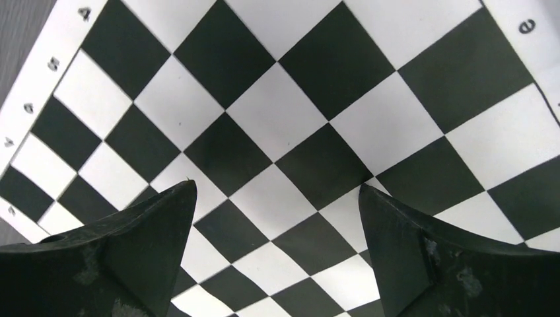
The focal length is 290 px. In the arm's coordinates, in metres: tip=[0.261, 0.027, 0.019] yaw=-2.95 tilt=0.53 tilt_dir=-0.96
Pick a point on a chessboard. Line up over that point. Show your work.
Chessboard: pixel (284, 100)
Spot straight below the gripper: (280, 182)
Gap right in the picture ~ 0.002 m
Gap up in the picture ~ 0.046 m
Picture right, in the arm's axes = (cos(yaw), sin(yaw)) = (cos(-2.95), sin(-2.95)) = (-0.982, -0.190)
Picture up, in the arm's axes = (-sin(yaw), cos(yaw)) = (0.190, -0.982)
Move = gap right * picture right + gap up * picture up = 0.002 * (-0.982, -0.190) + 0.046 * (0.190, -0.982) = (0.007, -0.046) m
Target = tip + move = (0.261, 0.027) + (0.007, -0.046) = (0.268, -0.019) m
Distance to move = sqrt(0.007**2 + (-0.046)**2) = 0.047 m
Lined up before moving (within 0.02 m)? 0.047 >= 0.02, so no
